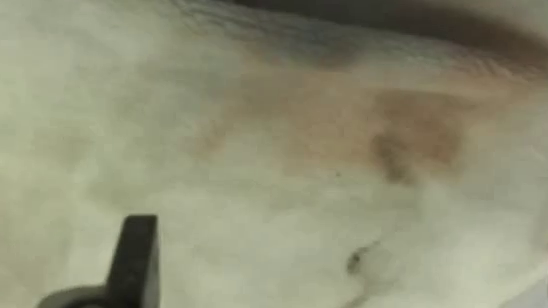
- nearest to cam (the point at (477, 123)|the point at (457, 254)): The point at (477, 123)
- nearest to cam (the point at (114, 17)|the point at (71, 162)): The point at (114, 17)
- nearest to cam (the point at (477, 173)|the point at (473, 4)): The point at (473, 4)
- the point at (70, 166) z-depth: 23.1 centimetres
